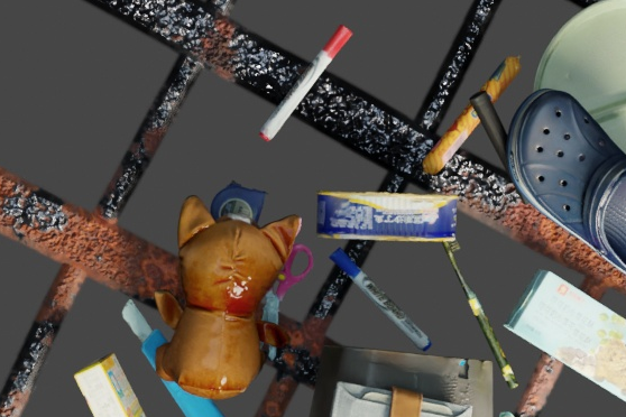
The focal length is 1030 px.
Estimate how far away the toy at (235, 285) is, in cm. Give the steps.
Opposite edges: (196, 196), (197, 396)
Actual size parallel to the image plane ≈ 20.3 cm
Size in pixels = √((197 - 196)² + (396 - 196)²) = 200 px
Distance = focal length · actual size / size in pixels = 1030 · 20.3 / 200 = 104.5 cm
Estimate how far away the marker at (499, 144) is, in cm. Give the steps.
Opposite edges: (473, 94), (526, 196)
Actual size parallel to the image plane ≈ 12.2 cm
Size in pixels = √((526 - 473)² + (196 - 94)²) = 115 px
Distance = focal length · actual size / size in pixels = 1030 · 12.2 / 115 = 109.3 cm
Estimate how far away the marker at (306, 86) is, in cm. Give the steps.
Opposite edges: (348, 27), (263, 138)
Actual size parallel to the image plane ≈ 14.7 cm
Size in pixels = √((348 - 263)² + (138 - 27)²) = 140 px
Distance = focal length · actual size / size in pixels = 1030 · 14.7 / 140 = 108.2 cm
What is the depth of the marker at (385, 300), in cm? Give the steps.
Opposite edges: (333, 251), (428, 348)
Actual size parallel to the image plane ≈ 14.6 cm
Size in pixels = √((428 - 333)² + (348 - 251)²) = 136 px
Distance = focal length · actual size / size in pixels = 1030 · 14.6 / 136 = 110.6 cm
